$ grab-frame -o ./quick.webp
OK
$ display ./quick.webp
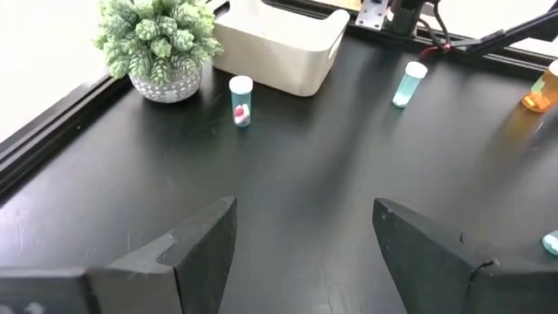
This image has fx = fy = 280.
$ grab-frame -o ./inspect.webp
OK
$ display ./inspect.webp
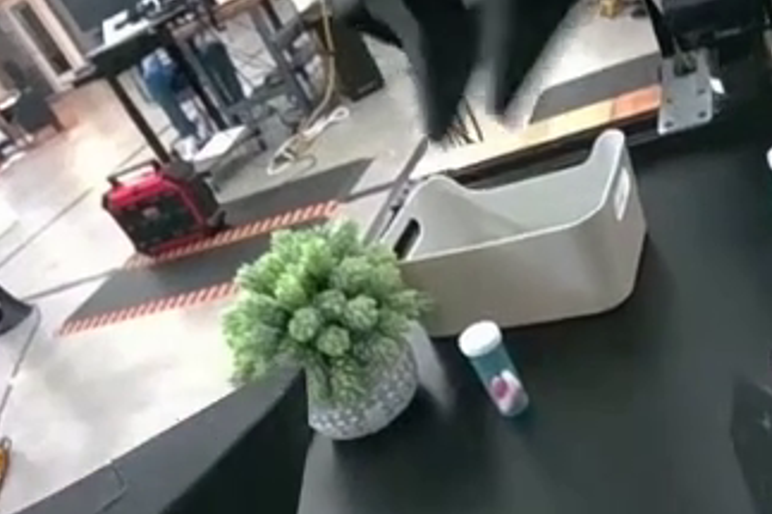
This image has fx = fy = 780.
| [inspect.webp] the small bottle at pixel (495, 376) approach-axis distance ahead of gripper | 34.4 cm |
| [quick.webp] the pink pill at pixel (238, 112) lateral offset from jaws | Left by 6.4 cm |
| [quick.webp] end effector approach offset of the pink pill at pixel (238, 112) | 25.3 cm |
